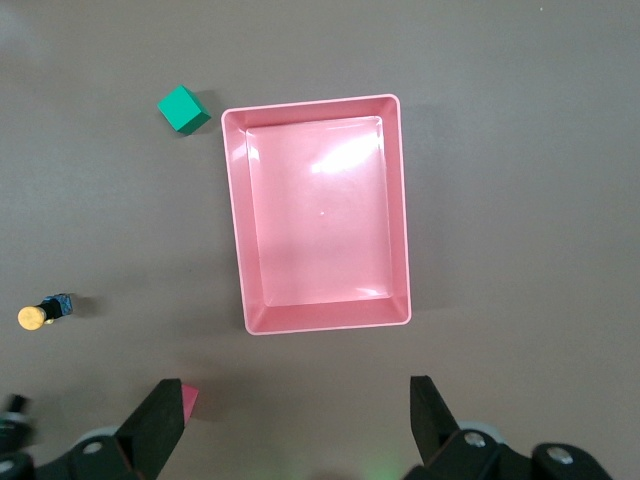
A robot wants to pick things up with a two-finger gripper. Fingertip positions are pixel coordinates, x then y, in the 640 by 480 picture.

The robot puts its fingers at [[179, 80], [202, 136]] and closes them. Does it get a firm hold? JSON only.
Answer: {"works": true}

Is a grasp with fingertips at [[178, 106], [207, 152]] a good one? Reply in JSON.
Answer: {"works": false, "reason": "finger_hits_object"}

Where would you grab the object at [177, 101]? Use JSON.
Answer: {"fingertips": [[169, 89], [200, 135]]}

